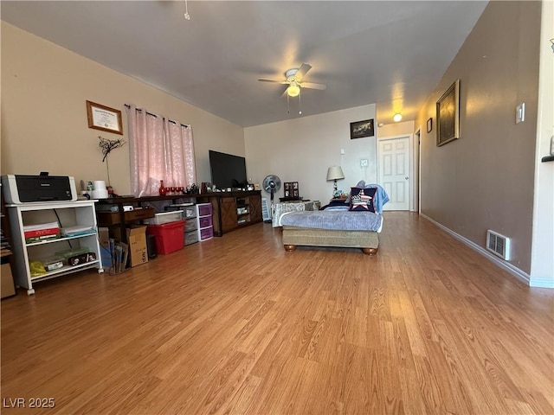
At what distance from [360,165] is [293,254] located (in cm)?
317

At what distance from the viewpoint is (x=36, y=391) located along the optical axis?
0.96 m

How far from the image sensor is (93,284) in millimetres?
2143

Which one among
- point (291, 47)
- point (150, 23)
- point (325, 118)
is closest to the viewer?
point (150, 23)

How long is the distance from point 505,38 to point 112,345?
3.71m

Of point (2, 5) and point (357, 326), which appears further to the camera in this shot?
point (2, 5)

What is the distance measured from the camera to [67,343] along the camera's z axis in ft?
4.17

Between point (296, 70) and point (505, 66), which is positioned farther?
point (296, 70)

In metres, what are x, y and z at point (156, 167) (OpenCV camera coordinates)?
(-1.92, -0.64, 3.51)

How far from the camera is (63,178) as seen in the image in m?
2.16

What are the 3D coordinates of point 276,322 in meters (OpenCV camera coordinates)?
(0.00, 0.72, 1.37)

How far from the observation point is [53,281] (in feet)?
7.39

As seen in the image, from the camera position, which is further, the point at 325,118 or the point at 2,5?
the point at 325,118

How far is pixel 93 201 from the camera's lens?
2346 mm

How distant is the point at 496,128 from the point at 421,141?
349 centimetres

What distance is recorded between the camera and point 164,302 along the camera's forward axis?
1.70 meters

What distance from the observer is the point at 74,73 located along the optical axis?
257 cm

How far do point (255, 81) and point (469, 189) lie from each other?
3.29m

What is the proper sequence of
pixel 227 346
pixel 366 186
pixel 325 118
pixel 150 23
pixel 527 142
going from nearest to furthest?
pixel 227 346
pixel 527 142
pixel 150 23
pixel 366 186
pixel 325 118

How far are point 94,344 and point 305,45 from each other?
3.33 metres

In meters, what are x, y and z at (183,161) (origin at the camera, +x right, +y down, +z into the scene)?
(-1.69, -0.84, 3.98)

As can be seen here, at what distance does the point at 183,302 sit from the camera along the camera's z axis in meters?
1.69

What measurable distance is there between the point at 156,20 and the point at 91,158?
1757mm
